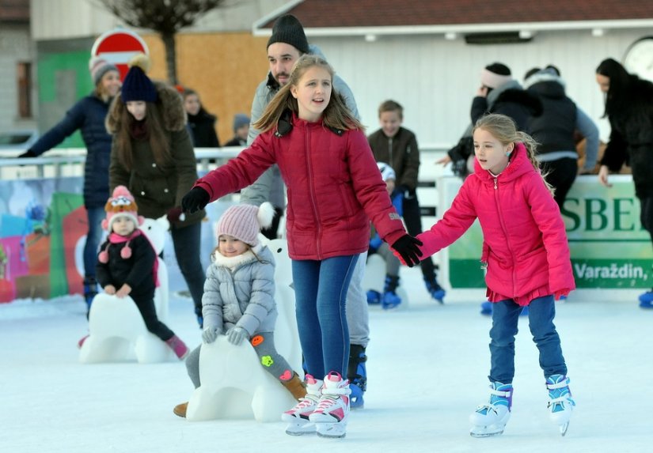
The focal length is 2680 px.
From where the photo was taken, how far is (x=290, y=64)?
39.5 feet

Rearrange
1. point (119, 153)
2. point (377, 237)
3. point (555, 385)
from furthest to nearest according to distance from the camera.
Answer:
point (377, 237)
point (119, 153)
point (555, 385)

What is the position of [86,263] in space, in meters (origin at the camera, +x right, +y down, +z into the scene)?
(-1.66, 0.26, 18.54)

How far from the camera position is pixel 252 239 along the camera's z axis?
39.1 ft

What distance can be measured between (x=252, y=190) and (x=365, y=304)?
45.5 inches

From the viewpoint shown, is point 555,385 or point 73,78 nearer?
point 555,385

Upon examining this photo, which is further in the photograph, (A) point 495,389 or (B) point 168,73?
(B) point 168,73

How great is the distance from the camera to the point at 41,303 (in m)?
20.2

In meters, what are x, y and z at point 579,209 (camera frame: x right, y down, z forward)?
(1.93, -0.13, 20.41)

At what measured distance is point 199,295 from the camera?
1653 centimetres

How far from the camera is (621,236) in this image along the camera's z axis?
2032 cm

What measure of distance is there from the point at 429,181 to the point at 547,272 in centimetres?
1782

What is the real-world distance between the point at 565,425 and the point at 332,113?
1560 millimetres

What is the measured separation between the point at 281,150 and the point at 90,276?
793cm

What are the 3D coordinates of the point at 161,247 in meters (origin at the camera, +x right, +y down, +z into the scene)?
(-0.97, 0.13, 15.69)

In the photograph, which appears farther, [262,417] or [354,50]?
[354,50]

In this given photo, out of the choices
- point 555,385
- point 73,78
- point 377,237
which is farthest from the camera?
point 73,78

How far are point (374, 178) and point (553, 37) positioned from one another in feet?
98.9

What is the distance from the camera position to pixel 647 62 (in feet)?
130

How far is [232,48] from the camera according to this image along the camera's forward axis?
58.1m

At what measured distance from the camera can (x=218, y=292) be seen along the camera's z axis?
11825 millimetres

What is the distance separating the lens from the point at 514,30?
3988 cm

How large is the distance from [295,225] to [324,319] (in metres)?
0.41
